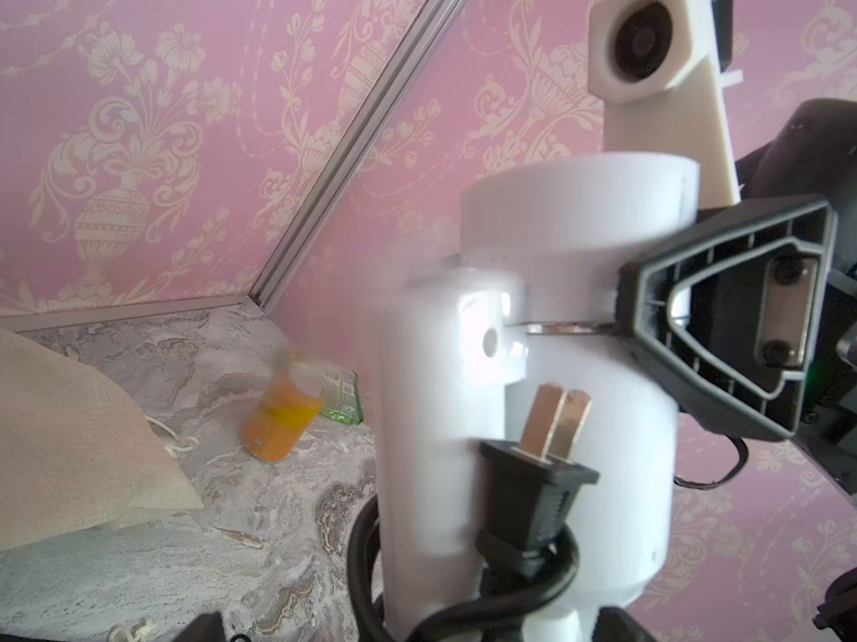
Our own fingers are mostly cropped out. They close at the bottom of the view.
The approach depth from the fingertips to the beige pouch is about 207 mm.
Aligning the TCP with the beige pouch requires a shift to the left.
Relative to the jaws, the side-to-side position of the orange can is 136 mm left.
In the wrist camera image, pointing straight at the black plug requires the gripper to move up.
